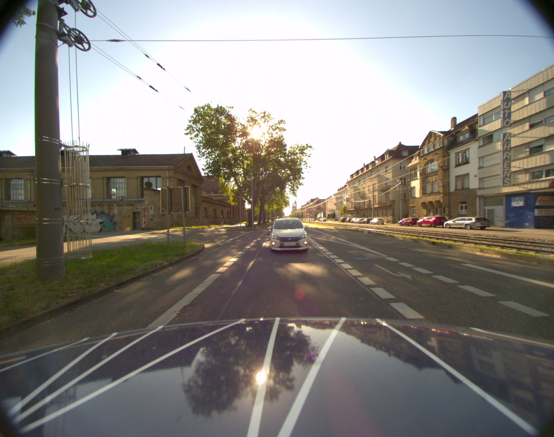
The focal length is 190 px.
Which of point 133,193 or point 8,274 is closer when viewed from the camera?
point 8,274

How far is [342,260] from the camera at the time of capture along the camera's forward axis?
7.22 meters

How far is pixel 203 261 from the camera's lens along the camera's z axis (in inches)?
306

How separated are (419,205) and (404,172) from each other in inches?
492

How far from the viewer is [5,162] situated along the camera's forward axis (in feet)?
91.6

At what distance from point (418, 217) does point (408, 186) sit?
11759 mm

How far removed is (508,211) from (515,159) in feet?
19.1

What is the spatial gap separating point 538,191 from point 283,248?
29069mm

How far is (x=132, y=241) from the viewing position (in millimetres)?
11666

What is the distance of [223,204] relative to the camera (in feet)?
154

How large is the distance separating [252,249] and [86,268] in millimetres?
6105

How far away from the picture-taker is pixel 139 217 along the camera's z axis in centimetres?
2114

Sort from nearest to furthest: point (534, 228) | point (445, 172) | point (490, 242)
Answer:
point (490, 242) < point (534, 228) < point (445, 172)

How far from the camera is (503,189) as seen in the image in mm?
23168

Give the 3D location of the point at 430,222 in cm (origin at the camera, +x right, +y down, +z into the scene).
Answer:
(2253, 23, 2871)

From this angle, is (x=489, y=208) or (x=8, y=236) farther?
(x=489, y=208)

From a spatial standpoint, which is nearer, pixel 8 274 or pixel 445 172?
pixel 8 274

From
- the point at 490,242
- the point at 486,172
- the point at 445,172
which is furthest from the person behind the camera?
the point at 445,172

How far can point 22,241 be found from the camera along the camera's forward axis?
34.3 ft

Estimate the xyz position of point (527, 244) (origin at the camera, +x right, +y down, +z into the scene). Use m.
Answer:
(14.13, 1.37, 11.04)

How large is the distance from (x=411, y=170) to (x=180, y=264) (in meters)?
46.4

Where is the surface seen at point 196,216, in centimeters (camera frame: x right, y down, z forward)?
(-1375, -66, 3281)

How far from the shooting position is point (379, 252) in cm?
852
